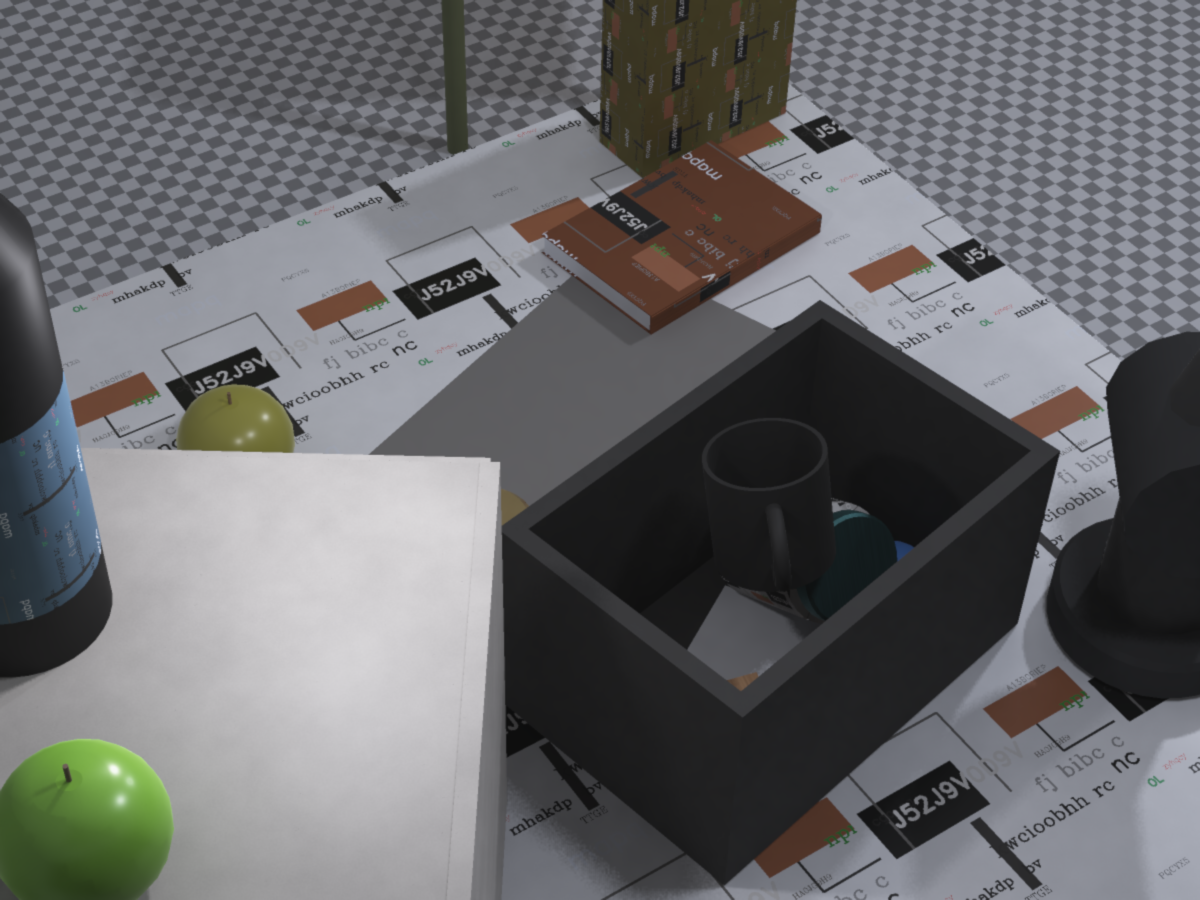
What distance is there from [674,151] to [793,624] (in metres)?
0.521

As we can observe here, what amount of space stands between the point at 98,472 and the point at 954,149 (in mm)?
1930

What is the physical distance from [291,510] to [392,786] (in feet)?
0.610

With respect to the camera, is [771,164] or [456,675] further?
[771,164]

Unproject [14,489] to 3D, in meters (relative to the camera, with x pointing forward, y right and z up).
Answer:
(0.954, -0.261, -0.018)

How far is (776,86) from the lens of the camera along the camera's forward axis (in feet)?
6.060

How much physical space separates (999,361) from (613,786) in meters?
0.510

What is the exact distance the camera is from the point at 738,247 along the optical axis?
1718 millimetres

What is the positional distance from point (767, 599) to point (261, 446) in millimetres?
370

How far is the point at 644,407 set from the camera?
161.5cm

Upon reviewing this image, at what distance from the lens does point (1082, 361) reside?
166.2cm

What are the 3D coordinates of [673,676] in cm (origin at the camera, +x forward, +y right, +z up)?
(123.2, 4.2, -13.1)

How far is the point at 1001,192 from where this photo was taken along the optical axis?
2.806m

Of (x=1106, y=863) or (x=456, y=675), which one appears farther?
(x=1106, y=863)

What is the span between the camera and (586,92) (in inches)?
115.84

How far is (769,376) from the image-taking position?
1424 millimetres

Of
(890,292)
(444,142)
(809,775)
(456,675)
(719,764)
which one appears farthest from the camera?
(444,142)

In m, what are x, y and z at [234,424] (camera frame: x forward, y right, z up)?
(1.491, -0.255, 0.018)

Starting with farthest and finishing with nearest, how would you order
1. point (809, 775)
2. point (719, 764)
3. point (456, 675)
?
point (809, 775) → point (719, 764) → point (456, 675)

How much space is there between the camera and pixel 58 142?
2.842 meters

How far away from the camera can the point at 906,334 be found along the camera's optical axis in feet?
5.511

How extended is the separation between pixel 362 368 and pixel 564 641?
16.18 inches

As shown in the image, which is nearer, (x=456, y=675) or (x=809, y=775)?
(x=456, y=675)
